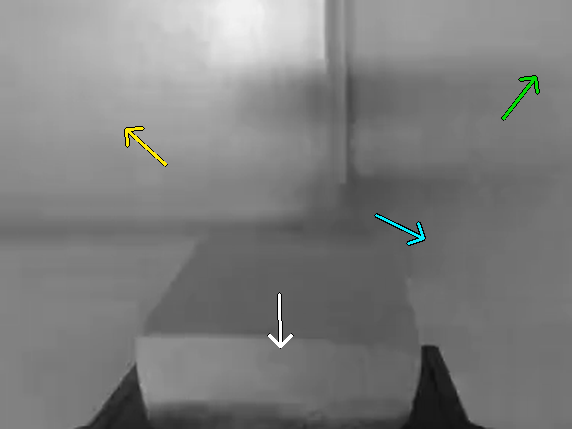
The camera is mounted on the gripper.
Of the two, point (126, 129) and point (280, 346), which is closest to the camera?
point (280, 346)

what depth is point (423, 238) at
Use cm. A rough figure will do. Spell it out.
thirty-four centimetres

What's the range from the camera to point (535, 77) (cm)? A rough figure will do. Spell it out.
thirty-one centimetres

